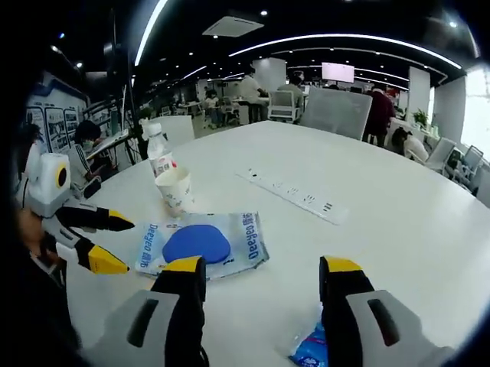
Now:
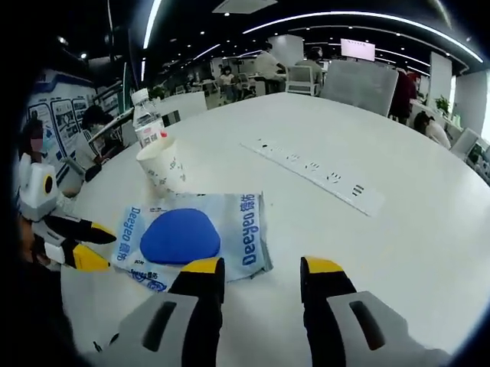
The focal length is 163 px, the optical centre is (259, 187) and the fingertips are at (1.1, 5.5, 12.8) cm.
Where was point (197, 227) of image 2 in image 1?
[211, 238]
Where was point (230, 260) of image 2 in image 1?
[239, 257]
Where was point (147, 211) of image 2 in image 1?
[164, 227]
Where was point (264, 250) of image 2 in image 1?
[263, 248]
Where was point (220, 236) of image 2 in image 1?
[230, 242]
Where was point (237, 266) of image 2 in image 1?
[245, 260]
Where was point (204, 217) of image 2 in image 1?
[216, 230]
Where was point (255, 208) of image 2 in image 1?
[253, 222]
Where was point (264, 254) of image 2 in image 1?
[264, 250]
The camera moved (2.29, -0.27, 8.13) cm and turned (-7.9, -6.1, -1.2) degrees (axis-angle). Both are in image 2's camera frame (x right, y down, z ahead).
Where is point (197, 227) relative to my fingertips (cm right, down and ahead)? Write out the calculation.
Match in image 1: (211, 238)
Lens distortion: small
Corrected for the turn = (211, 238) rotated by (7.9, 6.1, 1.2) degrees = (230, 212)
Parallax in x = 230 - 197 = 33 px
Pixels from centre = 230 - 259 = -29 px
Depth = (focal length · move right - pixels from centre · move ahead) / parallax = (163 · 2.29 - (-29) · 8.13) / 33 = (373.27 - (-235.77)) / 33 = 609.04 / 33 = 18.5 cm
Right of the camera ≈ -7.5 cm
Down from the camera ≈ 4.9 cm
From the fingertips = (right, down, depth) - fingertips = (-7.5, 4.9, 18.5) - (1.1, 5.5, 12.8) = (-8.6, -0.6, 5.7) cm
Between the fingers? no
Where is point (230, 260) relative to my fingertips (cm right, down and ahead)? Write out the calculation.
Match in image 1: (239, 257)
Lens distortion: small
Corrected for the turn = (239, 257) rotated by (7.9, 6.1, 1.2) degrees = (256, 231)
Parallax in y = 231 - 260 = -29 px
Pixels from centre = 231 - 187 = 44 px
Depth = (focal length · move down - pixels from centre · move ahead) / parallax = (163 · (-0.27) - 44 · 8.13) / (-29) = (-44.01 - 357.72) / (-29) = -401.73 / (-29) = 13.9 cm
Right of the camera ≈ -2.7 cm
Down from the camera ≈ 6.8 cm
From the fingertips = (right, down, depth) - fingertips = (-2.7, 6.8, 13.9) - (1.1, 5.5, 12.8) = (-3.8, 1.3, 1.1) cm
Between the fingers? maybe
